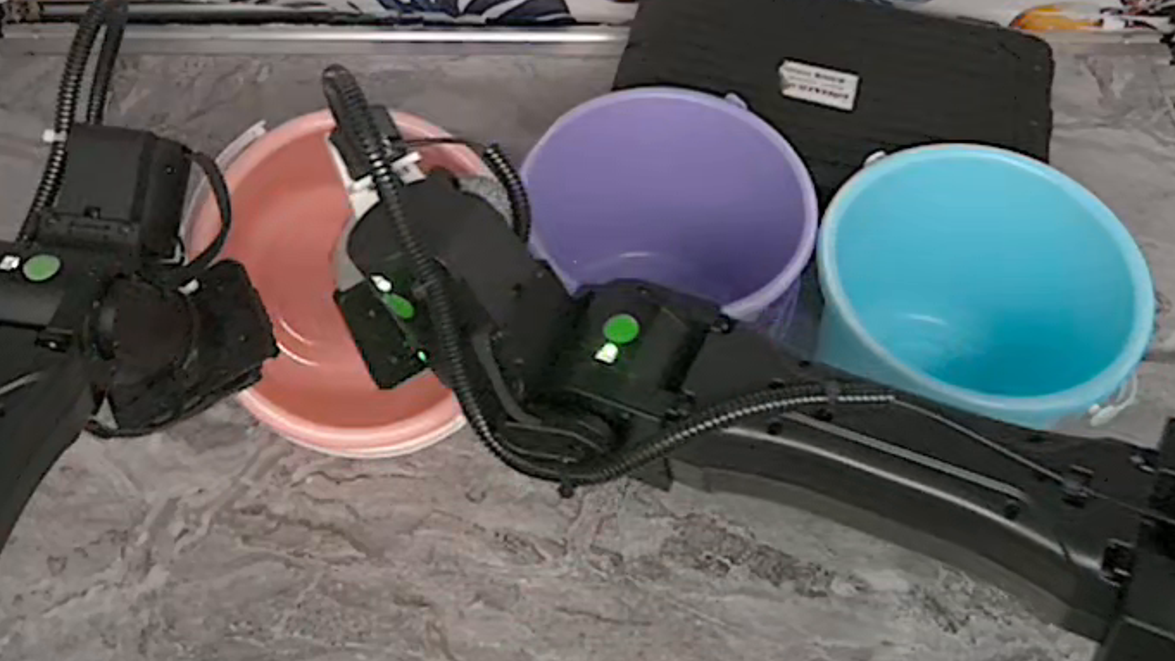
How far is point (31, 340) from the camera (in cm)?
54.2
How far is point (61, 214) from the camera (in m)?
0.633
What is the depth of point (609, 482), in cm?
53.7
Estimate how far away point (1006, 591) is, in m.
0.549
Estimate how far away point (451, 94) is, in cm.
120.7
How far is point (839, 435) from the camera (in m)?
0.511
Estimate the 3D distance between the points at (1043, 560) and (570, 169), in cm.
50.9
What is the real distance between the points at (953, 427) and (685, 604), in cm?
44.8
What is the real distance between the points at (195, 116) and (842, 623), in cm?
69.9
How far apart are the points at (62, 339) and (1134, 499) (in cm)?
42.6
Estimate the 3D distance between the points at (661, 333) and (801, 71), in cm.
60.6
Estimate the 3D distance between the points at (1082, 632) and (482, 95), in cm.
80.4
